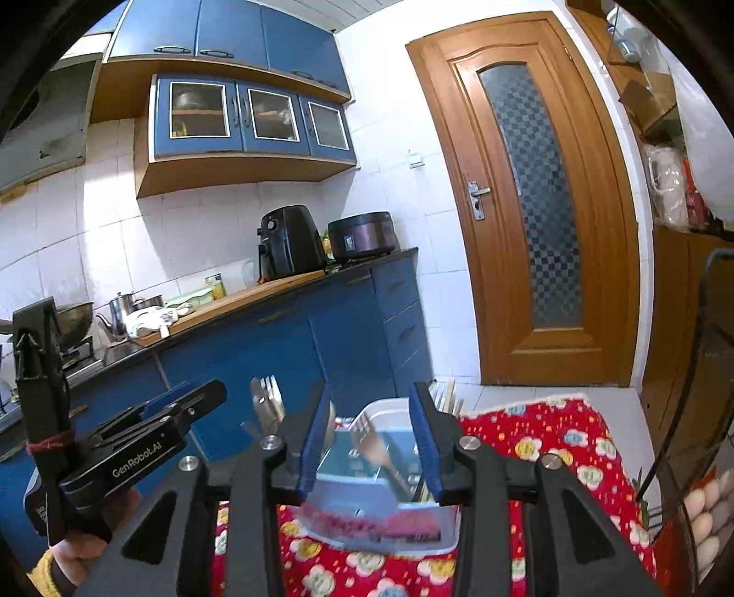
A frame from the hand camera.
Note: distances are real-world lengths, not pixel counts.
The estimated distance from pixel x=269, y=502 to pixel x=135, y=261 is 116.4 centimeters.
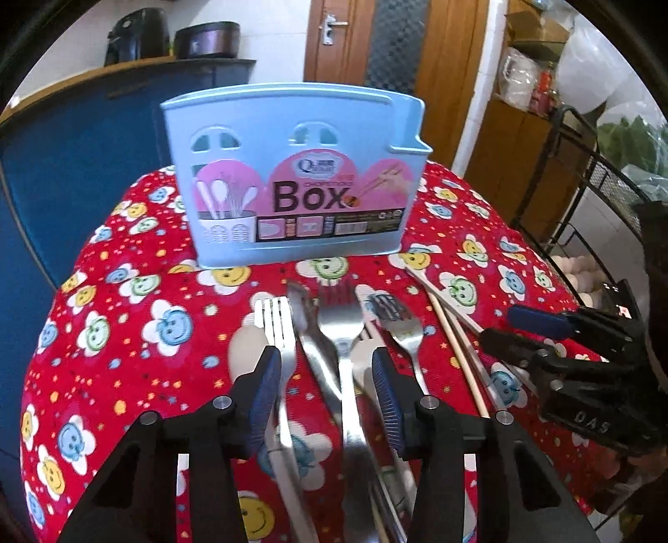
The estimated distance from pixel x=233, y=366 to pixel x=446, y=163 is 150.5 centimeters.
